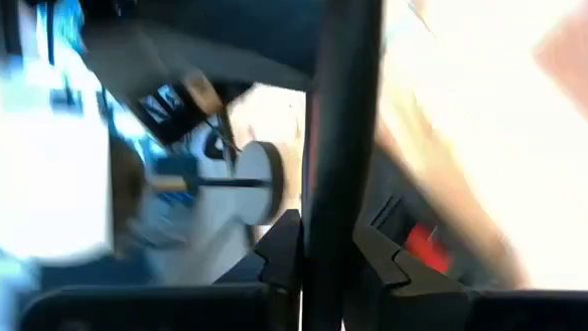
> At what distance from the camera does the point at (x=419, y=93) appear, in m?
The camera is 0.333 metres from the point at (x=419, y=93).
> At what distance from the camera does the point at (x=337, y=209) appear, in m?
The camera is 0.071 metres from the point at (x=337, y=209).
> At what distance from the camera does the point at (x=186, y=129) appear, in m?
The camera is 0.132 metres from the point at (x=186, y=129).
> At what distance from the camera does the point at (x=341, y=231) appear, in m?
The camera is 0.074 metres from the point at (x=341, y=231).
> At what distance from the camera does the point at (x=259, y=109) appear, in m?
The camera is 0.665 metres from the point at (x=259, y=109).
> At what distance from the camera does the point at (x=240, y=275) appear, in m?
The camera is 0.063 metres from the point at (x=240, y=275).
